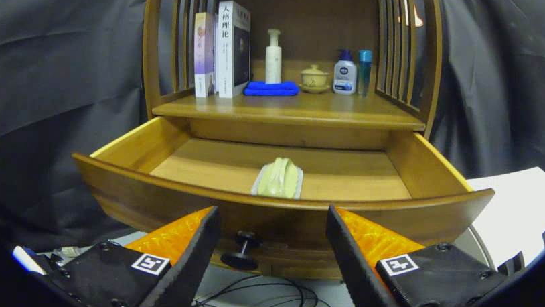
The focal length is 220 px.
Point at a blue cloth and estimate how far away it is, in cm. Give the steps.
Location: (257, 87)
Edges: (245, 88), (298, 88)
Apparent size = 298 - 245 = 53 px
Real size ≈ 13.1 cm
Depth = focal length × real size / apparent size = 220 × 13.1 / 53 = 54.4 cm
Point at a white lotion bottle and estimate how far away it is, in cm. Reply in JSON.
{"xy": [275, 50], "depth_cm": 55.9}
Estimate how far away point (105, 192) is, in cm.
21.0
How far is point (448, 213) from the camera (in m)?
0.14
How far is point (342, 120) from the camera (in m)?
0.34
